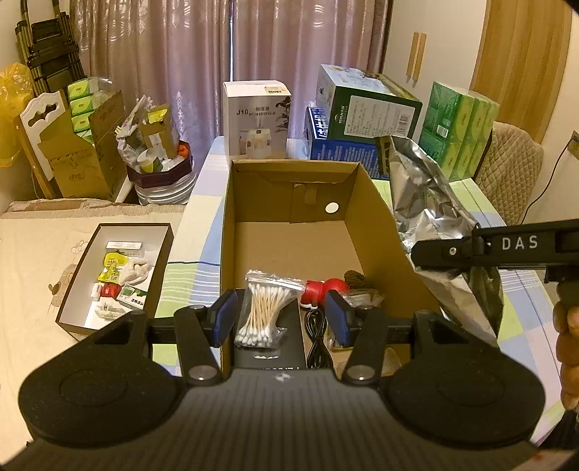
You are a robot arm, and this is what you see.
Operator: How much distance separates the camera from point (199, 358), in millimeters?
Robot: 65 millimeters.
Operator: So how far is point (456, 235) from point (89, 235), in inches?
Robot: 40.4 inches.
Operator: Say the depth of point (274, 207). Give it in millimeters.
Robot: 469 millimeters.
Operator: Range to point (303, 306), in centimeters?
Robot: 35.7 centimeters.
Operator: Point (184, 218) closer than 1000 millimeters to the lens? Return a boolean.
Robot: True
